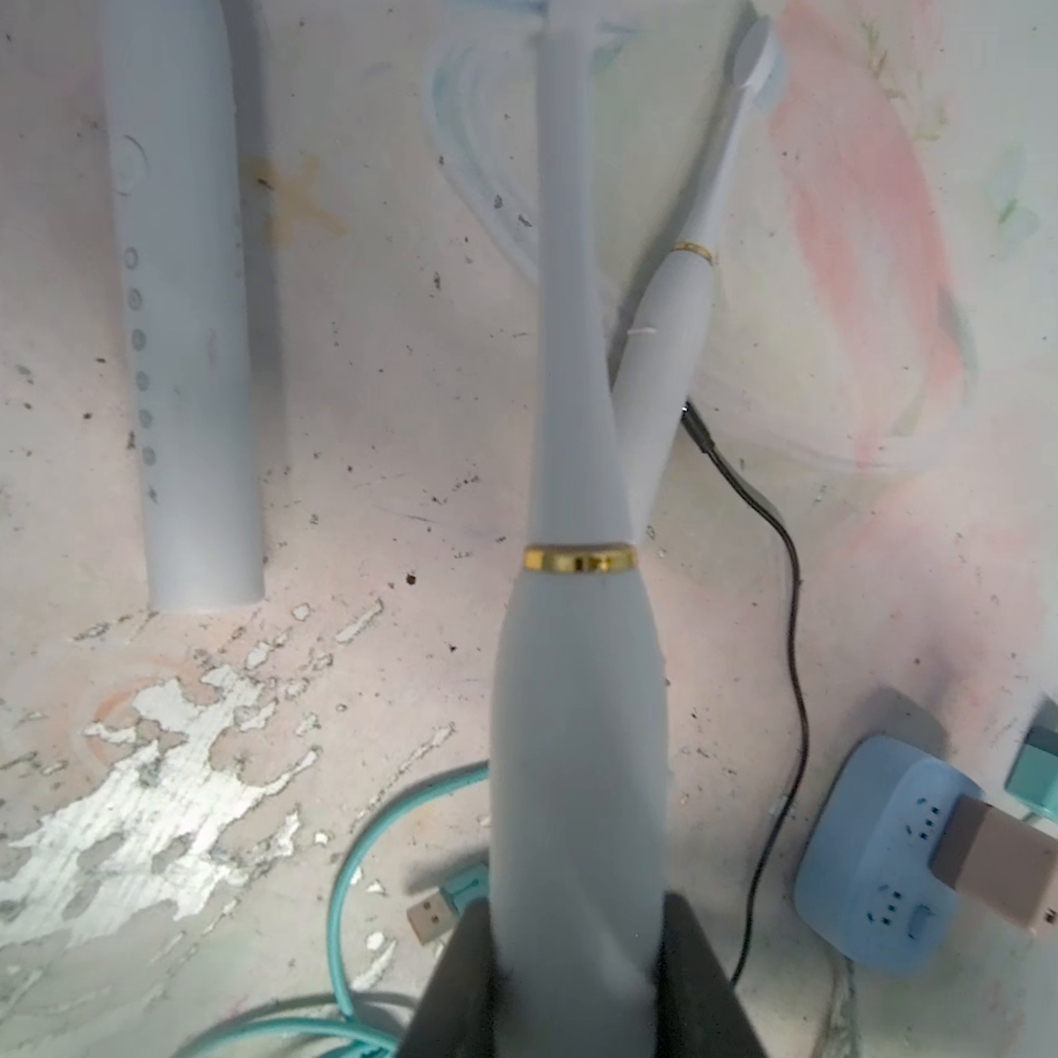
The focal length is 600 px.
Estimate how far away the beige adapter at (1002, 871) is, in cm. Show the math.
Real size ≈ 3.9 cm
Edge pixels: (985, 905), (1027, 824)
Size in pixels = √((1027 − 985)² + (905 − 824)²) = 91 px
Distance = focal length × real size / size in pixels = 600 × 3.9 / 91 = 25.7 cm
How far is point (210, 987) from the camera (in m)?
0.18
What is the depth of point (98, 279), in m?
0.14
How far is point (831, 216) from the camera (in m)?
0.24
